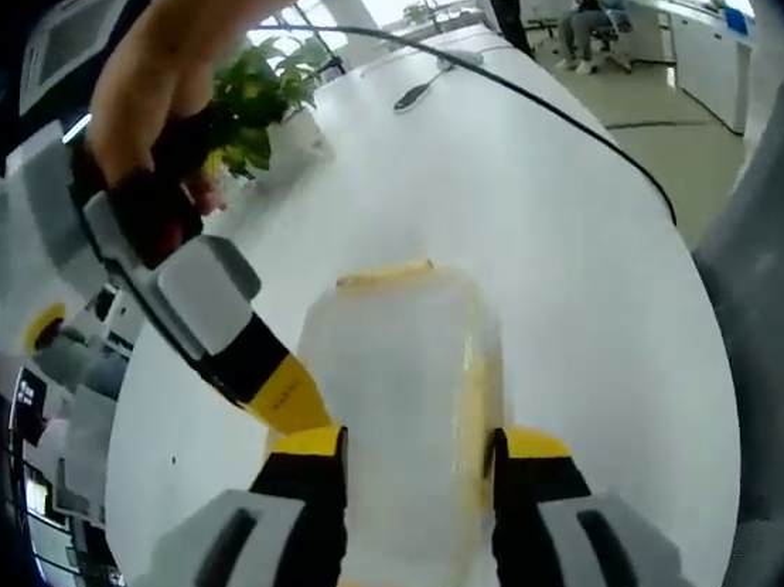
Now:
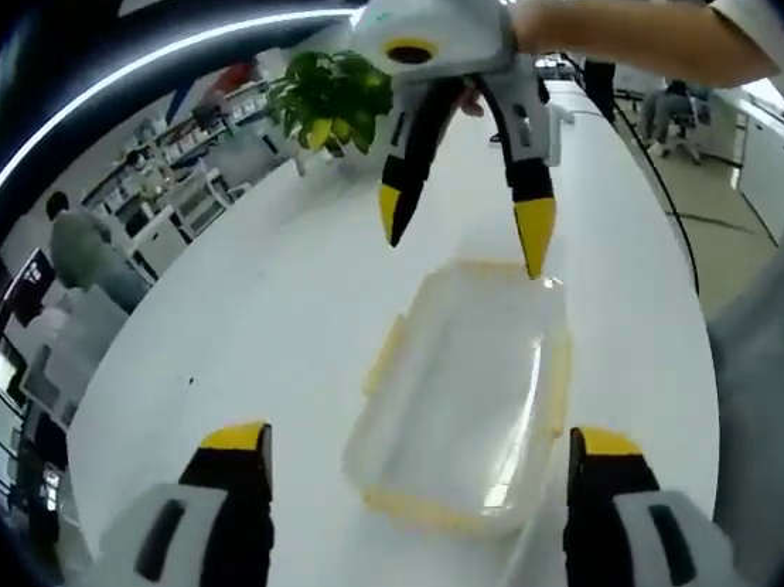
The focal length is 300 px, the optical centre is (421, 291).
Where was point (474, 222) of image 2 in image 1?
[385, 208]
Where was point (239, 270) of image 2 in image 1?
hidden
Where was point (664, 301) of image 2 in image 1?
[631, 242]
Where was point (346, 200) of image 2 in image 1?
[262, 223]
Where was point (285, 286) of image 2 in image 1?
hidden
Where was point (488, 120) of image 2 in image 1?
[393, 86]
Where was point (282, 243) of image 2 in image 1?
hidden
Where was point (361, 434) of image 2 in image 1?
hidden
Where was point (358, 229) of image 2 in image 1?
[275, 254]
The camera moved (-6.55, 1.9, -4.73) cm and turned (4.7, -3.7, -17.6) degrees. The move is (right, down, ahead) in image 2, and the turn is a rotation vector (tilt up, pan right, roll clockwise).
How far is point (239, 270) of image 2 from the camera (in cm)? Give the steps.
Match in image 1: hidden, so can't triangulate
Depth by eye ≈ 49.1 cm
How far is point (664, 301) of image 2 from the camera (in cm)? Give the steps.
Match in image 1: (631, 242)
Lens distortion: too large to triangulate
Depth by eye ≈ 22.6 cm
